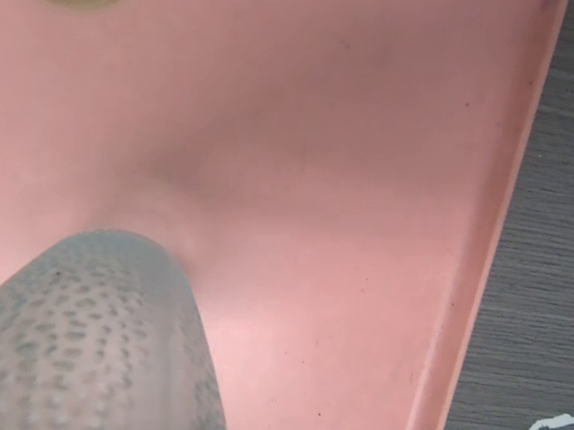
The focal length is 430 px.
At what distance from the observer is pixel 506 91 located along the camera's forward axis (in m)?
0.187

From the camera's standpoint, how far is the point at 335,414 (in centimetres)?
19.9

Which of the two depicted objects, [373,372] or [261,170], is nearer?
[261,170]

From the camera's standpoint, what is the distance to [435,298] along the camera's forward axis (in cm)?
19.8

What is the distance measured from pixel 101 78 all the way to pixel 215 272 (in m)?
0.083

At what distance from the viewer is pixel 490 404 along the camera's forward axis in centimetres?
21.8

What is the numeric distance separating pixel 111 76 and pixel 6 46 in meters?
0.037

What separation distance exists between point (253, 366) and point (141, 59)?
127 millimetres

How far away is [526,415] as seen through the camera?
0.223 meters

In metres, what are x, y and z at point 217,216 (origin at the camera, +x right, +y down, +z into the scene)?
(-0.029, 0.001, 0.174)

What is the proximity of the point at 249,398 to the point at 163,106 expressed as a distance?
123mm

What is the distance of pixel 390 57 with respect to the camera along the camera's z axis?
17.7 cm

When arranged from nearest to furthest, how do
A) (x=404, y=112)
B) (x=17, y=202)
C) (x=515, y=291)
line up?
(x=17, y=202), (x=404, y=112), (x=515, y=291)

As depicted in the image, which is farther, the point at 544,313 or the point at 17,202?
the point at 544,313

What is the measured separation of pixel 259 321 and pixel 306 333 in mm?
22

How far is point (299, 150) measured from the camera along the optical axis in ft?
0.577

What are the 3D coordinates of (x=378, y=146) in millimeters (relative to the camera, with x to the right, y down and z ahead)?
(36, -26, 182)

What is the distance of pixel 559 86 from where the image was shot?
19.5 centimetres

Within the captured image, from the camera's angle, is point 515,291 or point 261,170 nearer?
point 261,170

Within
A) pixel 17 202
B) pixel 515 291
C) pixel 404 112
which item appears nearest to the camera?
pixel 17 202

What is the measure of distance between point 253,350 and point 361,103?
108 mm

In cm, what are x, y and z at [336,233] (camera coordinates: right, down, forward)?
(2.0, 0.8, 18.4)

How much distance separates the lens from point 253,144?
172 millimetres
